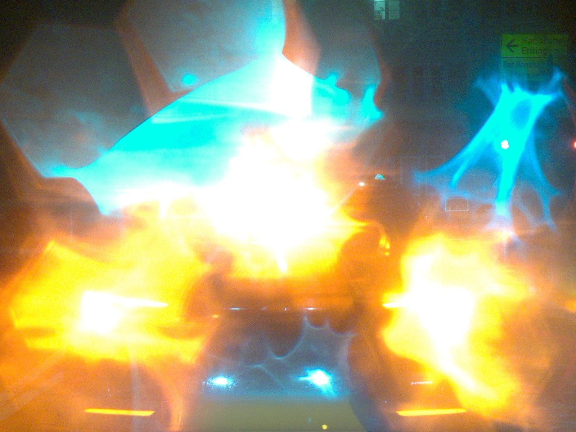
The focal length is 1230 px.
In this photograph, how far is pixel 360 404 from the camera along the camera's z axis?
15.4 feet

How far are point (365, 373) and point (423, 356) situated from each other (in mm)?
231

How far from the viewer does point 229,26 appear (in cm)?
5029

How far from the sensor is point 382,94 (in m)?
49.0

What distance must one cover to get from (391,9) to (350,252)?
1787 inches

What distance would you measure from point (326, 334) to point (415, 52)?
44.8 meters

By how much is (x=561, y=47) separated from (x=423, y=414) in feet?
73.6

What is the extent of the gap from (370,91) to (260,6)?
571 centimetres

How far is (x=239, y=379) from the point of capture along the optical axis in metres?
4.62

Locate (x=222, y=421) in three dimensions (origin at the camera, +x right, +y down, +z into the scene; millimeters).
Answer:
(-248, 770, 4660)

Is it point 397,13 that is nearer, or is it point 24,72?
point 397,13

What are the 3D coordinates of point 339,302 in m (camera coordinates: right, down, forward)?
(0.20, 0.33, 4.76)

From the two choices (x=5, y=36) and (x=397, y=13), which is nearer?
(x=397, y=13)

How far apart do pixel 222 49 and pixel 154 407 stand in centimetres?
4618

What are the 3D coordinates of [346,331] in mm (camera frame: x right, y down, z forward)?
(222, 437, 4726)

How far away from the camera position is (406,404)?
4.68 m

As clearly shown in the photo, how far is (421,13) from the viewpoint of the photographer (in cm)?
4877

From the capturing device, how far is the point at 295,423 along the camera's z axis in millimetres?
4633

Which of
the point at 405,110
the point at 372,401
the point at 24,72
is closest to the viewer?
the point at 372,401

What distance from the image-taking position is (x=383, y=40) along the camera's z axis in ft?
161

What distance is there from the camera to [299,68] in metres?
49.7

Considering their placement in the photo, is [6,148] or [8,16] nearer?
[6,148]

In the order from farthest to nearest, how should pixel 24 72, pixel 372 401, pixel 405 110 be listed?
pixel 24 72
pixel 405 110
pixel 372 401
